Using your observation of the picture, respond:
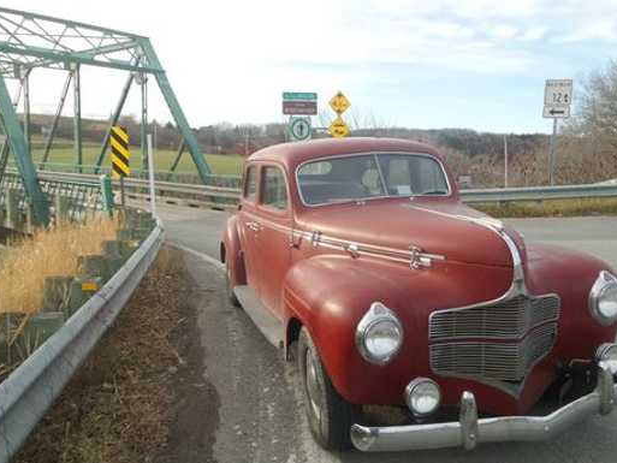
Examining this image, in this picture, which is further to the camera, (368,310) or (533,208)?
(533,208)

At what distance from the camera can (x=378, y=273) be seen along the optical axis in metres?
3.52

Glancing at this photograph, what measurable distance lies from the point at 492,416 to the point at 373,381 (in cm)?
69

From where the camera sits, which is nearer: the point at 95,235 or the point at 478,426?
the point at 478,426

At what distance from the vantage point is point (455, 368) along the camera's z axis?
3.18m

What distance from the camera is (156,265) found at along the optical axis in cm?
904

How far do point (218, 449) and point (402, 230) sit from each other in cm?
168

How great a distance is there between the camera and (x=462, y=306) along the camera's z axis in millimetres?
3165

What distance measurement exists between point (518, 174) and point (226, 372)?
26716 mm

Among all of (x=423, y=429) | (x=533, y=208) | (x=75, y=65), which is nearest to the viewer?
(x=423, y=429)

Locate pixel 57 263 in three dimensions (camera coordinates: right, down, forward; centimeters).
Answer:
(-239, 31, 585)

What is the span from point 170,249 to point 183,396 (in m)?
7.03

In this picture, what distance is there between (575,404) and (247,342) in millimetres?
3208

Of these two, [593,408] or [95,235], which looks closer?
[593,408]

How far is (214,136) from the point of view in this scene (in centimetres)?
4590

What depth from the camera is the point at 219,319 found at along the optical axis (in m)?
6.48

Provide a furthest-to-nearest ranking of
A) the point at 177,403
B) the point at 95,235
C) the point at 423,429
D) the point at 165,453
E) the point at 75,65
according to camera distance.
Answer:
the point at 75,65
the point at 95,235
the point at 177,403
the point at 165,453
the point at 423,429

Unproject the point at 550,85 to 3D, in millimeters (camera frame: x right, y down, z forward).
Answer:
(5583, -3361, 14224)

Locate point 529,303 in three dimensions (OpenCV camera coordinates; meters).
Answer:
(1.16, 0.38, 3.22)

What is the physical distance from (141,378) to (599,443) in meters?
3.10

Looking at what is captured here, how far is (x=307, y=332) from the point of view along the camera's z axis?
358cm

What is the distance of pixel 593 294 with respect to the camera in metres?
3.53

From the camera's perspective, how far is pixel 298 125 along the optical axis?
15.2 metres
